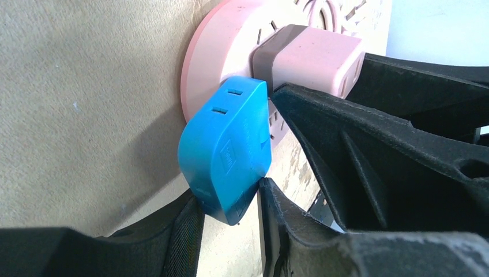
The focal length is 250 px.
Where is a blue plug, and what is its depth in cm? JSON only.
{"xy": [225, 150], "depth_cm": 9.4}
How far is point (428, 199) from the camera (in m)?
0.101
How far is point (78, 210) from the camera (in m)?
0.113
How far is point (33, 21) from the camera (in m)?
0.086
